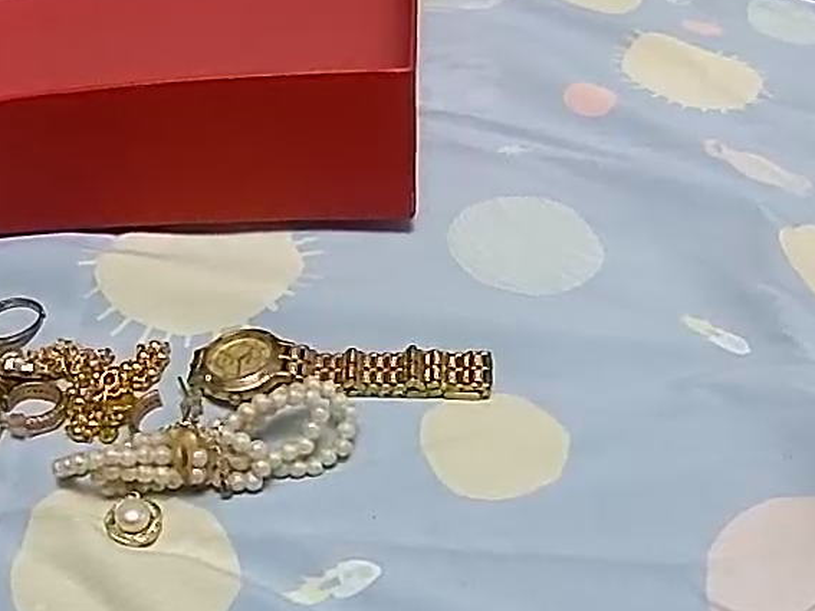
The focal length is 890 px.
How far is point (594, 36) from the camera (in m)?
0.359
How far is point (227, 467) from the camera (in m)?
0.194
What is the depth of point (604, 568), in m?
0.183
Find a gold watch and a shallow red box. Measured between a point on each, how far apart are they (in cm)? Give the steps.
Gold watch: pixel (237, 364), depth ~ 21.9 cm
Shallow red box: pixel (206, 52), depth ~ 34.7 cm
Offset in the image plane ~ 14.6 cm
Depth offset = 34.7 - 21.9 = 12.8 cm
Distance = sqrt(offset in the image plane**2 + depth offset**2) = sqrt(14.6**2 + 12.8**2) = 19.4 cm
